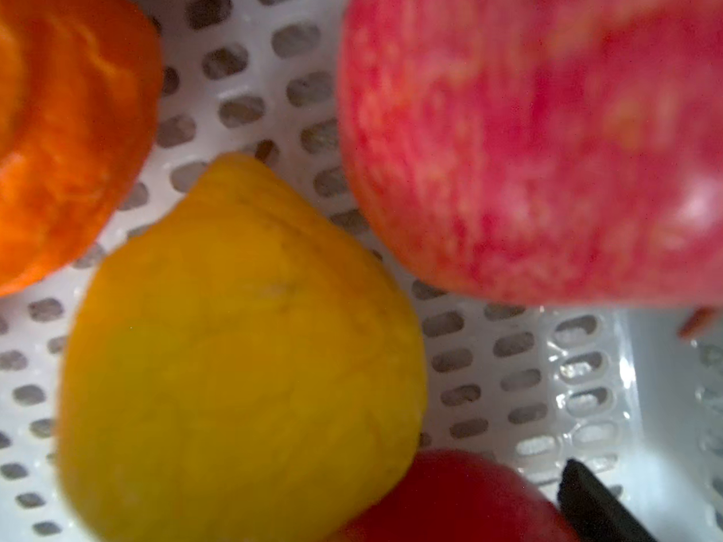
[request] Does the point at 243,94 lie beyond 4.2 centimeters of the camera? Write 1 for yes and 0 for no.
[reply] 1
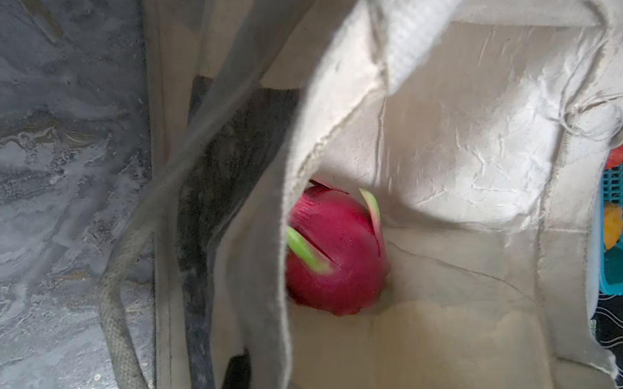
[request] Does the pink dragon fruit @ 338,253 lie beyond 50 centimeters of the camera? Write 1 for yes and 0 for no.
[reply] 0
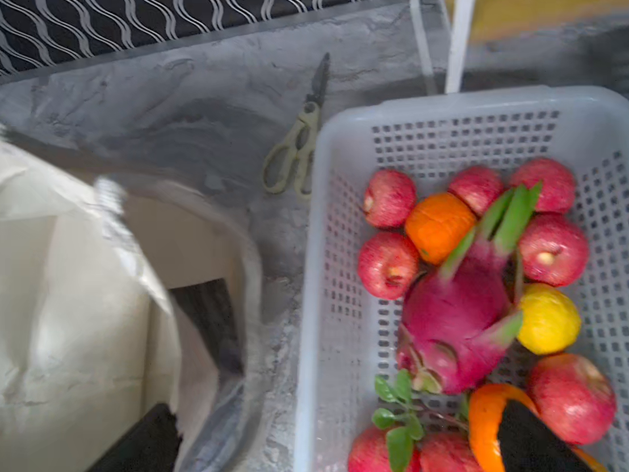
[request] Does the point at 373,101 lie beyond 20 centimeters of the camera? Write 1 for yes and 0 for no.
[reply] 1
